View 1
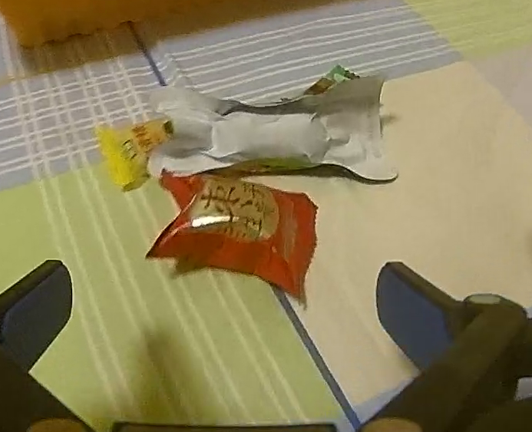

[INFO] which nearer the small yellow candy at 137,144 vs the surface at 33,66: the small yellow candy at 137,144
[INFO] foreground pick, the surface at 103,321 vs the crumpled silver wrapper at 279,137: the surface at 103,321
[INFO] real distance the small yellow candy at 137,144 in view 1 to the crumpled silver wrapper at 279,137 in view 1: 6.2 cm
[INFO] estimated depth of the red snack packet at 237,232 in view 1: 21.0 cm
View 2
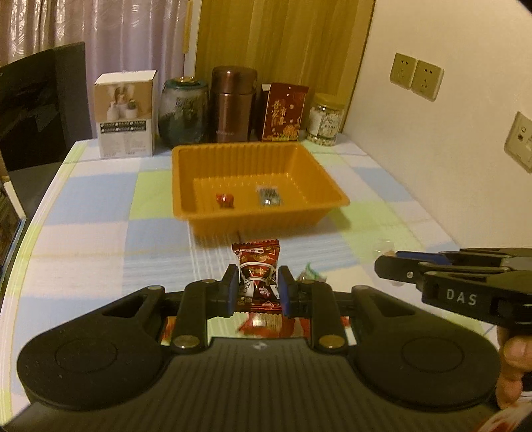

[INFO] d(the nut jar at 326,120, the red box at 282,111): 13.3 cm
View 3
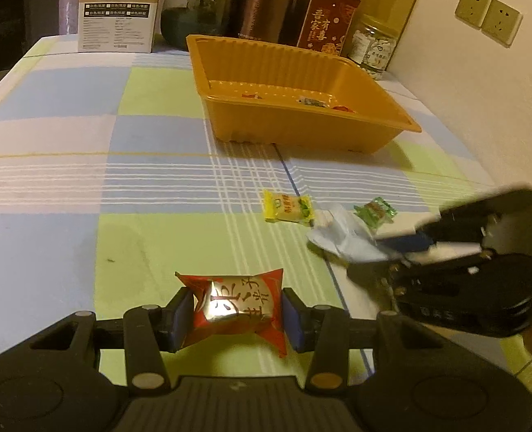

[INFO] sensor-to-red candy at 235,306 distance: 13.4 cm
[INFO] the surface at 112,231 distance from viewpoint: 20.1 cm
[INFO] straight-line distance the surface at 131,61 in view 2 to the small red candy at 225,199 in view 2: 122.8 cm
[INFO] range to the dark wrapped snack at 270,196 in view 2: 42.8 cm
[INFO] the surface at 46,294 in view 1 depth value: 11.9 cm
